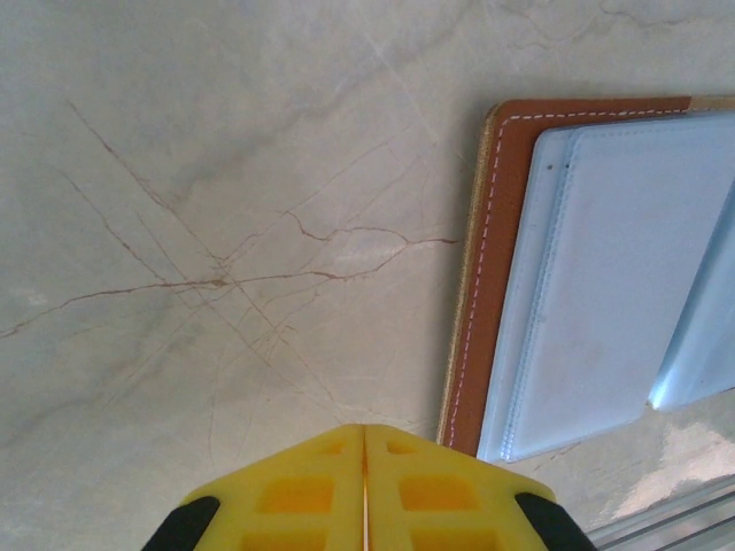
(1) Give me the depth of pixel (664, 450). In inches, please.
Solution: That's 7.7 inches.
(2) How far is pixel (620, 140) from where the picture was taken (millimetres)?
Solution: 93 millimetres from the camera.
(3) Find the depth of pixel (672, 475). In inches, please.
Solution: Maybe 8.3 inches.
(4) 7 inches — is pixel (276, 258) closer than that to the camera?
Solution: yes
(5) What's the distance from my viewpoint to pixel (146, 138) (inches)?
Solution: The depth is 2.8 inches.
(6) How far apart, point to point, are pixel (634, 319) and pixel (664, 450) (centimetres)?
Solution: Looks like 11.2 centimetres.
